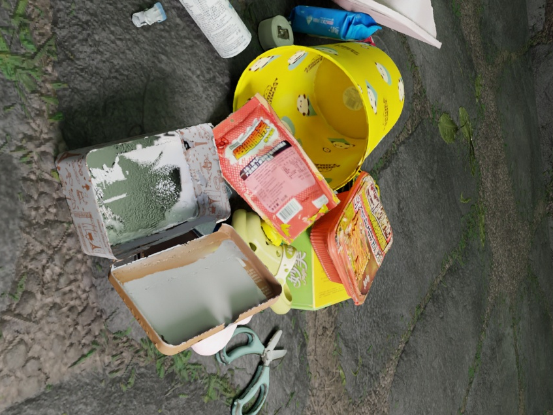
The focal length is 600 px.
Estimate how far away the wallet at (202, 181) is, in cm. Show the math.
Edges: (194, 132), (174, 237)
Actual size ≈ 15.0 cm
Size in pixels = √((194 - 174)² + (237 - 132)²) = 107 px
Distance from the camera = focal length · actual size / size in pixels = 600 · 15.0 / 107 = 84.1 cm
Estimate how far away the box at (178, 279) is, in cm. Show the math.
Edges: (118, 141), (204, 341)
Actual size ≈ 26.5 cm
Size in pixels = √((204 - 118)² + (341 - 141)²) = 218 px
Distance from the camera = focal length · actual size / size in pixels = 600 · 26.5 / 218 = 72.9 cm
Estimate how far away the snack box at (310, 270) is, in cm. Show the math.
Edges: (301, 233), (342, 301)
Actual size ≈ 14.4 cm
Size in pixels = √((342 - 301)² + (301 - 233)²) = 79 px
Distance from the camera = focal length · actual size / size in pixels = 600 · 14.4 / 79 = 109.4 cm
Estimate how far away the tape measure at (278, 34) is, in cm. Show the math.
Edges: (257, 36), (292, 29)
Actual size ≈ 6.0 cm
Size in pixels = √((292 - 257)² + (36 - 29)²) = 36 px
Distance from the camera = focal length · actual size / size in pixels = 600 · 6.0 / 36 = 100.0 cm
